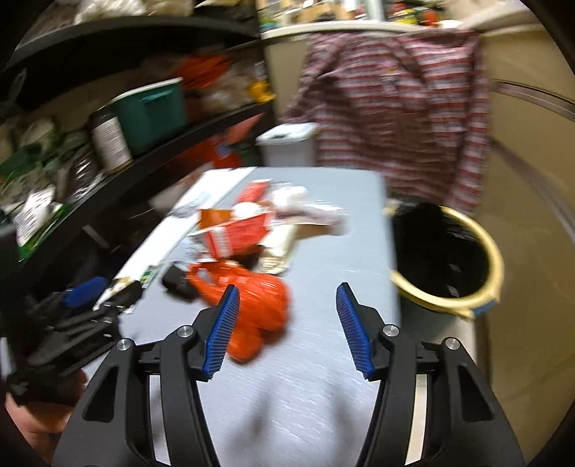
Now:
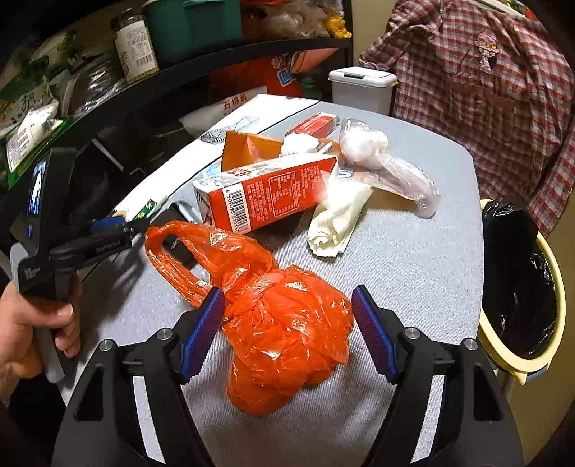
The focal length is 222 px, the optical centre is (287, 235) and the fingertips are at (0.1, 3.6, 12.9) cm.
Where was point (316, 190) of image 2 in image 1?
[260, 236]
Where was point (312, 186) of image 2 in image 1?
[257, 235]
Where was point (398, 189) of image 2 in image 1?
[314, 221]
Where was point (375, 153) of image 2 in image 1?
[295, 203]
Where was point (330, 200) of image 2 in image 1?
[270, 240]
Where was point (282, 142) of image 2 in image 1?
[232, 210]
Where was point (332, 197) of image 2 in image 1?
[271, 238]
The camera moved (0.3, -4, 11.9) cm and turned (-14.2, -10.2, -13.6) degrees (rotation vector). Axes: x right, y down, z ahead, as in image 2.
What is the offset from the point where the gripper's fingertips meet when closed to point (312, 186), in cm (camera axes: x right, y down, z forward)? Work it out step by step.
In image 1: (257, 235)
Lens distortion: small
Without the rotation = (257, 235) rotated by (14.2, 10.2, 13.6) degrees = (304, 177)
Parallax in y = 177 - 186 = -9 px, too small to triangulate
Depth by eye ~ 17.7 cm
Right of the camera = (x - centre x) * depth / focal length = (312 - 287) * 17.7 / 222 = 2.0 cm
Down from the camera = (y - centre y) * depth / focal length = (186 - 235) * 17.7 / 222 = -3.9 cm
Offset = (right, down, depth) - fingertips = (2.0, -3.9, 17.7) - (0.1, 3.6, 12.9) = (1.9, -7.5, 4.8) cm
Between the fingers? no
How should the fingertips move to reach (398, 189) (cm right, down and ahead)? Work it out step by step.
In image 1: (314, 221)
Lens distortion: too large to triangulate
Depth by eye ~ 20.5 cm
Right of the camera ~ 11.6 cm
Down from the camera ~ -4.8 cm
Offset = (right, down, depth) - fingertips = (11.6, -4.8, 20.5) - (0.1, 3.6, 12.9) = (11.5, -8.4, 7.6) cm
Between the fingers? no
